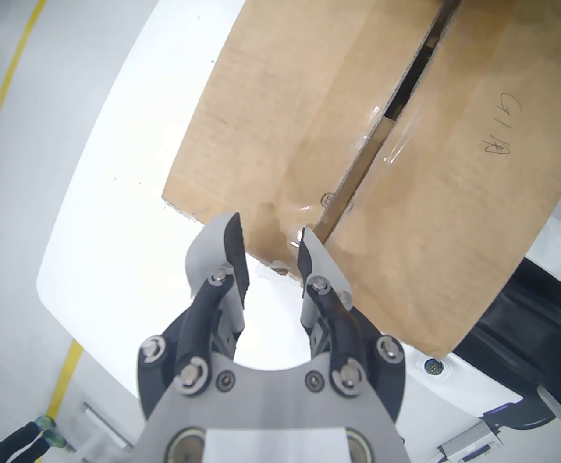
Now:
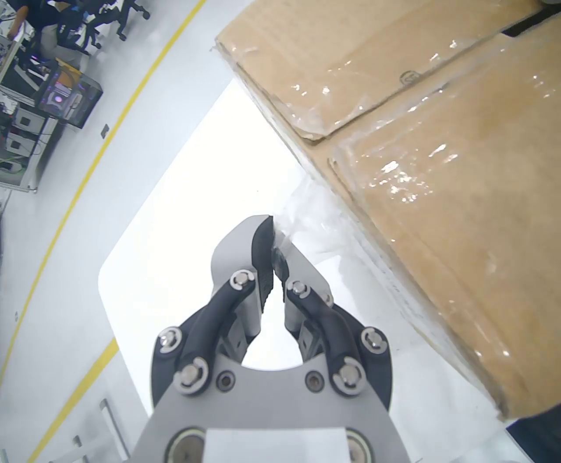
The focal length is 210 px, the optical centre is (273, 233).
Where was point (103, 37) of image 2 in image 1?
out of view
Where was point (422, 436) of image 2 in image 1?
hidden
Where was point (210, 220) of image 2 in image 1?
[142, 211]
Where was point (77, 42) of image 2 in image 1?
out of view
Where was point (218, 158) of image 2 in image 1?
[134, 147]
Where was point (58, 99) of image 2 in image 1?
out of view
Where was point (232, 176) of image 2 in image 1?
[154, 163]
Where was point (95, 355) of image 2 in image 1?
[59, 364]
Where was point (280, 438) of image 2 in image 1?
on the gripper
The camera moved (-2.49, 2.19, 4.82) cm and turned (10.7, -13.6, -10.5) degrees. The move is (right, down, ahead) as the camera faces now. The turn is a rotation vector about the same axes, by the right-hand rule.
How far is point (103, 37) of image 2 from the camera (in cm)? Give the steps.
In image 1: out of view, so can't triangulate
Depth by eye ≈ 226.2 cm
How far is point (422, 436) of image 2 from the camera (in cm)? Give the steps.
In image 1: hidden, so can't triangulate
Depth by eye ≈ 20.1 cm
